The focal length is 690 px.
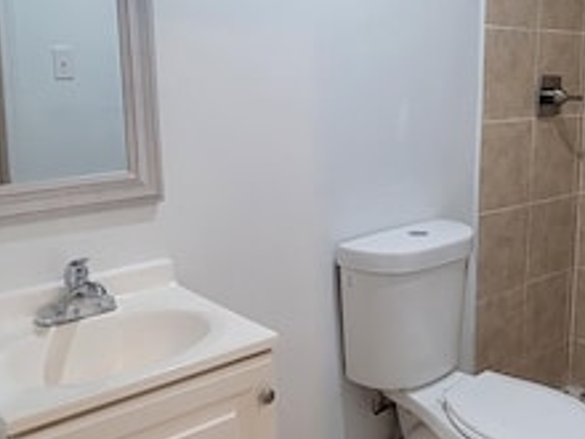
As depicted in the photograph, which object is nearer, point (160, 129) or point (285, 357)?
point (160, 129)

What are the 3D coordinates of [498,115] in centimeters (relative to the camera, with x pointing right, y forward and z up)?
(64, 207, 32)

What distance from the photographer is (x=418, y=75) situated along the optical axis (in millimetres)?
1882

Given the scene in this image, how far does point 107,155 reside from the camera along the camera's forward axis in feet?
4.73

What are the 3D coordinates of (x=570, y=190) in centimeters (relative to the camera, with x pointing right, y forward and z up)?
(100, 238, 11)

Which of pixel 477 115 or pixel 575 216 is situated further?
pixel 575 216

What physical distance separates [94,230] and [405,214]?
879mm

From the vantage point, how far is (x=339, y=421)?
1.95 m

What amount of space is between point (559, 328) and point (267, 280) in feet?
4.35

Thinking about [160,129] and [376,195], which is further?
[376,195]

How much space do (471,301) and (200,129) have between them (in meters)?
1.05

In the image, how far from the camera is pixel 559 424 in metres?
1.58

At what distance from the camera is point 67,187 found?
1407 mm

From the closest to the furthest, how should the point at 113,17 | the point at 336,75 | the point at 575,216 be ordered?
the point at 113,17, the point at 336,75, the point at 575,216

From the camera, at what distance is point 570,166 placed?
2.36 meters

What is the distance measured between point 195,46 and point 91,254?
489 mm

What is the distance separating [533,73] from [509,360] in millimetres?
961

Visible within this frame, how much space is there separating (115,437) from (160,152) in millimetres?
605

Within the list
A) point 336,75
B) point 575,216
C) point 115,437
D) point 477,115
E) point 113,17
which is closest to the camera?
point 115,437

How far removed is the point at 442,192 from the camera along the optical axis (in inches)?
79.5

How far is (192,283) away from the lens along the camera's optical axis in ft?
5.29

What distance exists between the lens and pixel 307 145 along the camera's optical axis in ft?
5.63

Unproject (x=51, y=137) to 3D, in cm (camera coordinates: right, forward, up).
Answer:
(-46, 138, 16)
